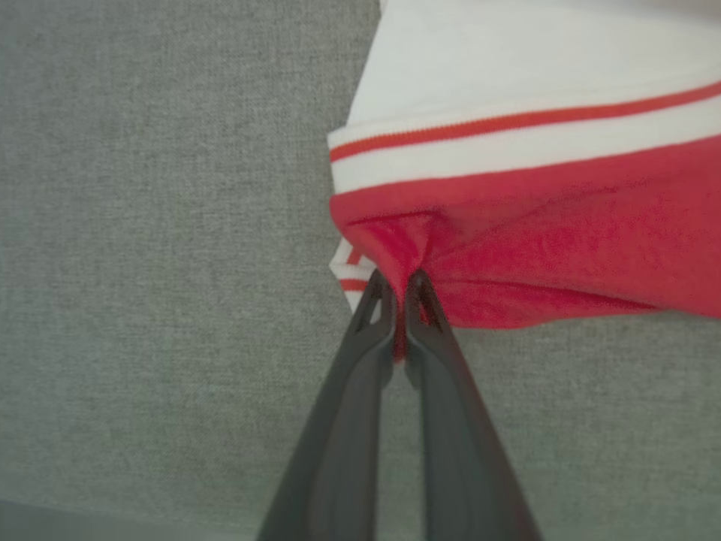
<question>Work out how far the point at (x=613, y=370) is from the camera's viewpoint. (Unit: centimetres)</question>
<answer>10.0 centimetres</answer>
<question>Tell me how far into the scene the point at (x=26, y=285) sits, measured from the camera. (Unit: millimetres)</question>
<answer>140 millimetres</answer>
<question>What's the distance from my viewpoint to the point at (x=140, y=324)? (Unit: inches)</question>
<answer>5.1 inches</answer>
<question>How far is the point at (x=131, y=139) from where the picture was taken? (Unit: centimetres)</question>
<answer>12.8 centimetres</answer>
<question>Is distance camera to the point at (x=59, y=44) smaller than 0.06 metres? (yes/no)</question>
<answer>No</answer>
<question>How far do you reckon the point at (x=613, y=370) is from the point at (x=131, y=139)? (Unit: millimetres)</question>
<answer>170 millimetres</answer>
